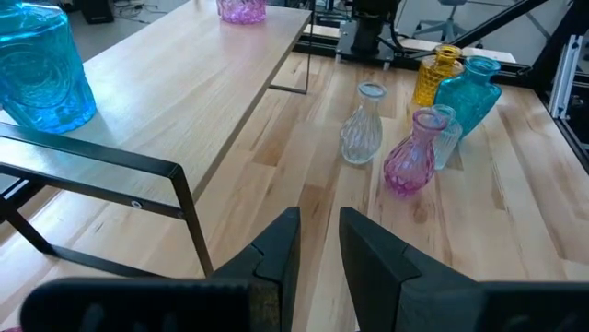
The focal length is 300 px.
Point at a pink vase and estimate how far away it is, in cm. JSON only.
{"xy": [409, 160], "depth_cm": 36.2}
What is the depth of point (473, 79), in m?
0.411
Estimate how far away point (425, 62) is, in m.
0.530
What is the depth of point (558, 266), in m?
0.334
